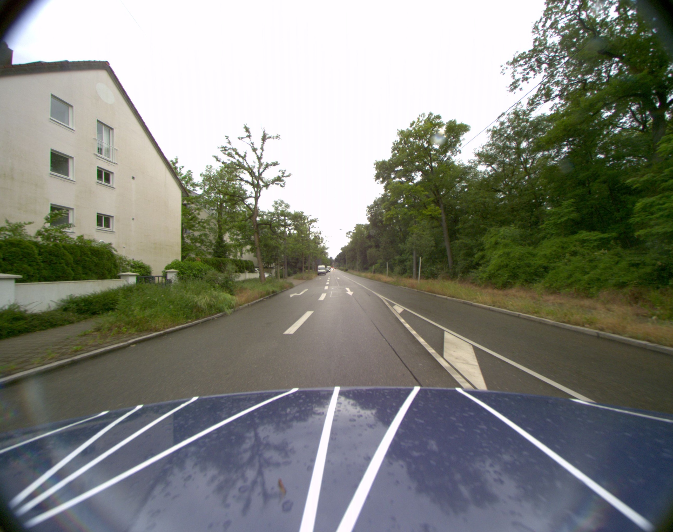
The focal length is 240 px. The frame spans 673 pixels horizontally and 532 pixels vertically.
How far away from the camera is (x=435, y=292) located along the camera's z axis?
547 inches

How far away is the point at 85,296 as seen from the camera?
826 cm

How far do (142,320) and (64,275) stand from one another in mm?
4636

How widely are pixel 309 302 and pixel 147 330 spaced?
6.69 m

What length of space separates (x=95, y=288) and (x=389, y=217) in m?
22.8

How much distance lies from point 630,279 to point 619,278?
536mm

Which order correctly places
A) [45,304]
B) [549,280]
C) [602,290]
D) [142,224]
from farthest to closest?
[142,224] → [549,280] → [602,290] → [45,304]

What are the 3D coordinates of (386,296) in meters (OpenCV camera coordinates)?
(2.81, 1.61, 13.57)

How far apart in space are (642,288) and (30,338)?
2026 cm

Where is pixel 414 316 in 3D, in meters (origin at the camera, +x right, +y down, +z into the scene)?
(2.62, 1.62, 8.07)

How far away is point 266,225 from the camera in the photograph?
17050 mm

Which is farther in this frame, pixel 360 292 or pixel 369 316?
pixel 360 292

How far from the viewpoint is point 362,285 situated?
21134mm

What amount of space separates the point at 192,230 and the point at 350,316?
2589 centimetres

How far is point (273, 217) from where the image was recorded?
54.2 ft

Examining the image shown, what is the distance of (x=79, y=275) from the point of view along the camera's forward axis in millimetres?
8327

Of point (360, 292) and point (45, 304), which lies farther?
point (360, 292)

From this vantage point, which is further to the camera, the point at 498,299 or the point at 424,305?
the point at 424,305

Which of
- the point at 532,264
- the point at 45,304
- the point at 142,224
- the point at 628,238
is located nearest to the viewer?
the point at 45,304

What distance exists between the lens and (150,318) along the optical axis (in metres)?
6.05

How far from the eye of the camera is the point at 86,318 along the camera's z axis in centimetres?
748

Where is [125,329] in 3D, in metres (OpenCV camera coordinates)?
(-5.22, 1.49, 5.80)

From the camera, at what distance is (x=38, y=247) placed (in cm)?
745
